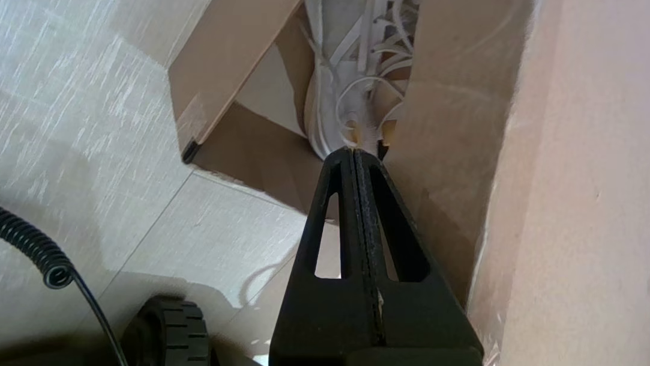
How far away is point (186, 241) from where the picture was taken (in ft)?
1.508

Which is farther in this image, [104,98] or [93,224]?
[93,224]

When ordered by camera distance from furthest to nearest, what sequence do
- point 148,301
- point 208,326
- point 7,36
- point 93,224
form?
point 208,326, point 148,301, point 93,224, point 7,36

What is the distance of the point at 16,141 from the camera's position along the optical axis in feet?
1.039

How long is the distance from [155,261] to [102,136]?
18.0 centimetres

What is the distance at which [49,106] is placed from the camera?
309 mm

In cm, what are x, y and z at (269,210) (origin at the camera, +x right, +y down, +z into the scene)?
(-7.0, 3.3, 47.5)

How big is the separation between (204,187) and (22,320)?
10.79 inches

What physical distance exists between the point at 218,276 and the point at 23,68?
0.327m

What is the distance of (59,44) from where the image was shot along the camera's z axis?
0.284 m

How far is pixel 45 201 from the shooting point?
0.361 metres

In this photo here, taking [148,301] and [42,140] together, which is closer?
[42,140]

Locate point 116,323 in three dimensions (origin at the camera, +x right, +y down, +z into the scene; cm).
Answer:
(-27.5, 18.3, 50.1)

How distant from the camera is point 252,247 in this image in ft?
1.667

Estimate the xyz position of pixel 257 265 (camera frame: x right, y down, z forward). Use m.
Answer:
(-0.095, 0.113, 0.535)

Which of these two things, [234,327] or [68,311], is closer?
[68,311]

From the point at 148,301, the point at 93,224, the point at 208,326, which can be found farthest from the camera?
the point at 208,326

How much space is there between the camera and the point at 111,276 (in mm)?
450

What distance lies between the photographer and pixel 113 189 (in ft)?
1.245

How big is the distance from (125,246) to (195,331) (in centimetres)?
12.6

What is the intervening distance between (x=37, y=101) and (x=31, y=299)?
25.5cm

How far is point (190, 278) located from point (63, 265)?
0.690 feet

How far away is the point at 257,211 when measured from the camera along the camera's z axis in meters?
0.471
